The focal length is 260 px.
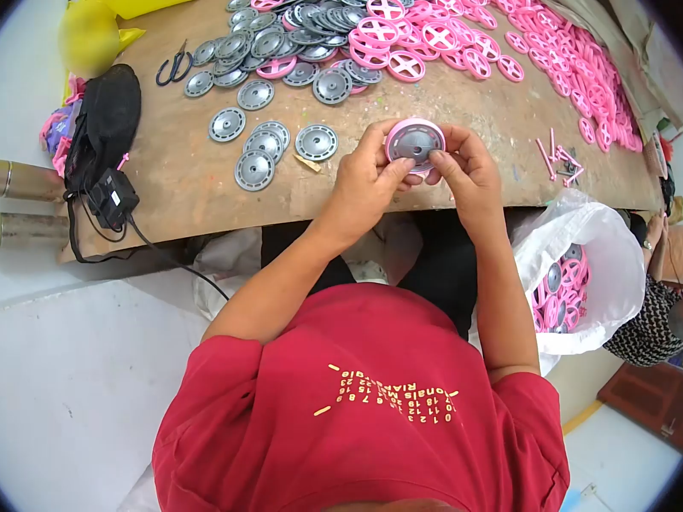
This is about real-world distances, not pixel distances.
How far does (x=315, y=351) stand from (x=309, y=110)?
321 mm

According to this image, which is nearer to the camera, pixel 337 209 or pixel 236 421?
pixel 236 421

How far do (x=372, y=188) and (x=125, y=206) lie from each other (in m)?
0.373

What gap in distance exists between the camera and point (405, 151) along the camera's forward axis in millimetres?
255

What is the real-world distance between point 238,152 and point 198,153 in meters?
0.068

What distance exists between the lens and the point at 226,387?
0.189 meters

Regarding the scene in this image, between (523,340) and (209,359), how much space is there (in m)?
0.368

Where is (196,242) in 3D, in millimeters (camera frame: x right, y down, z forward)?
(-595, -56, 958)

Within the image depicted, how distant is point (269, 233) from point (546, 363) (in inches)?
24.86

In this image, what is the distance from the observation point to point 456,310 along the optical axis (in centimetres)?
55.5

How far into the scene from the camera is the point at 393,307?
0.379 meters

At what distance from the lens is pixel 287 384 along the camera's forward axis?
0.674 ft

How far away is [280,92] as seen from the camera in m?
0.332

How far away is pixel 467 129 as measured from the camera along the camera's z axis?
221 millimetres

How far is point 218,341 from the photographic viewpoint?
26.4 centimetres

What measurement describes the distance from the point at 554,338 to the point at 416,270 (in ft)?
1.144

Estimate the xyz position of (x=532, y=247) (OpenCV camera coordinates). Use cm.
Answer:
(28.0, -1.3, 30.9)

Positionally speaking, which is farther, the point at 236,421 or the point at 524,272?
the point at 524,272

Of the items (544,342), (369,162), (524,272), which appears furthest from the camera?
(544,342)

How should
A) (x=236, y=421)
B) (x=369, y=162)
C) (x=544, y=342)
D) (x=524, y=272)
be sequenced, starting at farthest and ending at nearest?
(x=544, y=342), (x=524, y=272), (x=369, y=162), (x=236, y=421)

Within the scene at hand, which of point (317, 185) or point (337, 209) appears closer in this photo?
point (337, 209)

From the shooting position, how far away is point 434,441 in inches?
6.13

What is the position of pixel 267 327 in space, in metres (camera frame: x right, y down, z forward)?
(-0.082, 0.080, 0.278)
